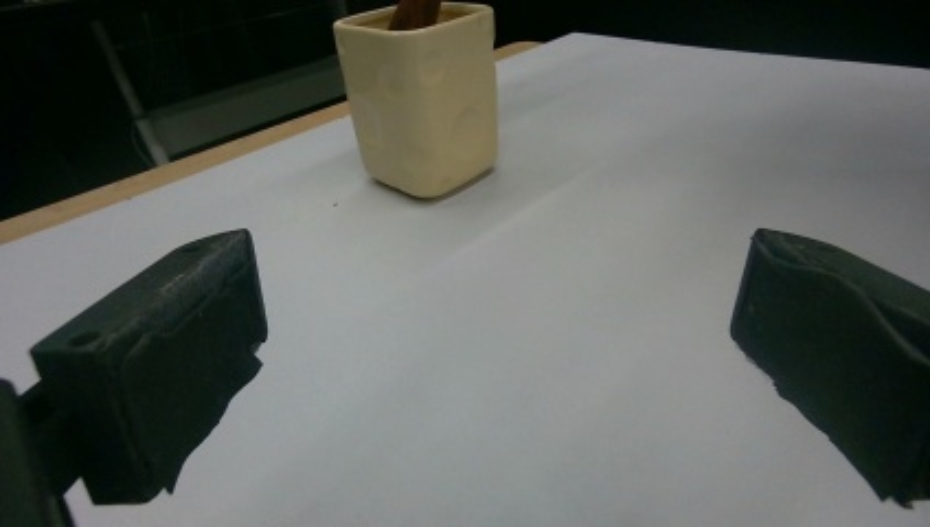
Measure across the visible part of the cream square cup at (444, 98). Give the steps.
Real size ≈ 9.7 cm
Opposite edges: (349, 102), (496, 97)
Size in the image = √((496 - 349)² + (102 - 97)²) = 147 px
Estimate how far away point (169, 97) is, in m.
1.497
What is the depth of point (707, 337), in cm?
21.8
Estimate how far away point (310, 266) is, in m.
0.281
